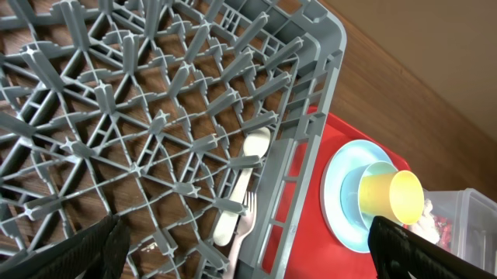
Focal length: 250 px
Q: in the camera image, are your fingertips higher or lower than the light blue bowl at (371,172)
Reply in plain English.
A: In the camera image, the fingertips appear lower than the light blue bowl at (371,172).
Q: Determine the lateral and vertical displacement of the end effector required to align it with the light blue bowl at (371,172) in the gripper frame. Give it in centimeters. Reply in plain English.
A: To center the light blue bowl at (371,172) on the tool axis, the gripper moves 19.2cm to the right and 14.5cm down.
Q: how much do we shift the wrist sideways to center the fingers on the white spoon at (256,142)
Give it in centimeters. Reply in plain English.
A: I need to move sideways to line up with the white spoon at (256,142), and the move is 1.0cm to the right.
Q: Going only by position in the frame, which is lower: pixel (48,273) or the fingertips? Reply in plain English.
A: Pixel (48,273) is lower in the frame.
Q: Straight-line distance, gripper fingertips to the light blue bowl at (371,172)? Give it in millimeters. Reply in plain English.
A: Right now, the light blue bowl at (371,172) is 354mm from the gripper tips.
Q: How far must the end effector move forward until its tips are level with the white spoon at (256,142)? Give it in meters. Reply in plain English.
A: Looking down the gripper's axis, the fingertips are behind the white spoon at (256,142) by 0.228m.
